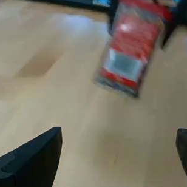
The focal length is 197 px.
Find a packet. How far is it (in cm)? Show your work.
Location: (134, 45)
Edges: (111, 35), (152, 51)
Size in the image = √((152 − 111)² + (51 − 35)²) = 44 px
Actual size ≈ 3.9 cm
Distance = focal length × actual size / size in the image = 197 × 3.9 / 44 = 17.5 cm
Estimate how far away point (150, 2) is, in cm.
15.9
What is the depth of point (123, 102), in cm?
29.5
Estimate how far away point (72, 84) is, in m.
0.319
